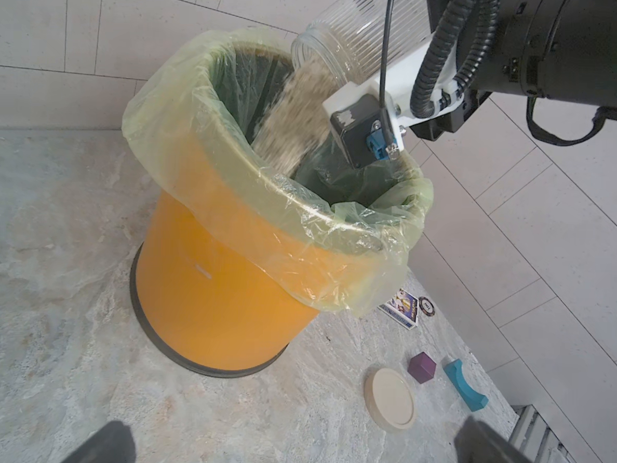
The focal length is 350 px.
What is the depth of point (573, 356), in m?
0.617
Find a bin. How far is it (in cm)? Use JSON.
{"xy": [266, 249], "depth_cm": 25.7}
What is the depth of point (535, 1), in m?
0.209
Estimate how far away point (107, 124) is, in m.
0.547
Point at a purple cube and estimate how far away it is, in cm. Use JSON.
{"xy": [421, 368], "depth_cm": 54.7}
